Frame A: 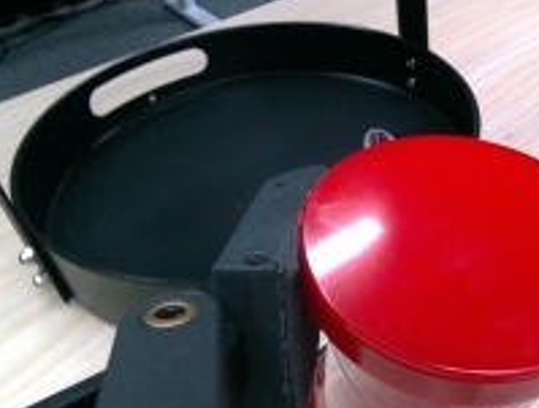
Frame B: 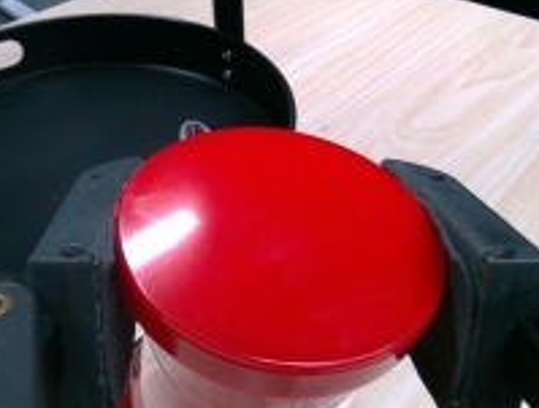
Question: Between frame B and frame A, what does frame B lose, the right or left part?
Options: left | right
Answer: left

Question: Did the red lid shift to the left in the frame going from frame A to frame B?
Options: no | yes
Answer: yes

